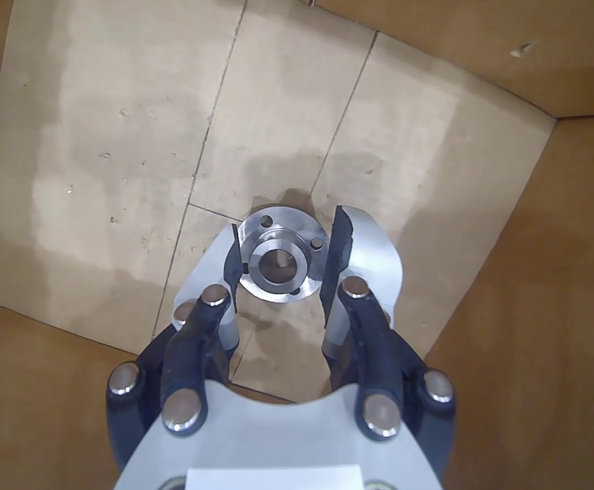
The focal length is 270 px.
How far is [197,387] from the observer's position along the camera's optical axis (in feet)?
0.21

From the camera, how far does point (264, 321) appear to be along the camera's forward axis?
166 mm

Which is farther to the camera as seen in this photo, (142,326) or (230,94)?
(142,326)

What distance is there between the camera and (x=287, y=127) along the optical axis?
0.429ft

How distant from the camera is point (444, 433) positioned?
0.06m

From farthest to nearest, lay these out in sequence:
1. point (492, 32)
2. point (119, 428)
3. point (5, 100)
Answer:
point (5, 100) → point (492, 32) → point (119, 428)

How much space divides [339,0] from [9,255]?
0.23 m

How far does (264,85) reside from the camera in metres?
0.12

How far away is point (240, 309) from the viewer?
16.3 cm

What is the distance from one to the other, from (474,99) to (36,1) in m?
0.23

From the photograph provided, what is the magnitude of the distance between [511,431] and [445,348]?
0.187 feet

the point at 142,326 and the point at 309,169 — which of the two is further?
the point at 142,326

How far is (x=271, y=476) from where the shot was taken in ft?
0.17

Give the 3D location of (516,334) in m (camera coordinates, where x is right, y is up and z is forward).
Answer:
(0.105, -0.044, 0.127)

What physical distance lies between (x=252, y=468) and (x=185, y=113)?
0.14m

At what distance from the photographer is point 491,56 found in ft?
0.34

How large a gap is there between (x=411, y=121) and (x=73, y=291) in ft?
0.71

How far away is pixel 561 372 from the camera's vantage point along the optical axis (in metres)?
0.10

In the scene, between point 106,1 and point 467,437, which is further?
point 467,437

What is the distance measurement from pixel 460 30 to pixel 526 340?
0.14m

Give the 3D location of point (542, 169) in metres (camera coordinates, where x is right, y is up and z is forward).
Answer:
(0.133, 0.040, 0.137)

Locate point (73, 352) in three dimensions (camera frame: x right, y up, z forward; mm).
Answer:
(-137, -66, 154)

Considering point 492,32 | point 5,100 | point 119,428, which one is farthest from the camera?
point 5,100
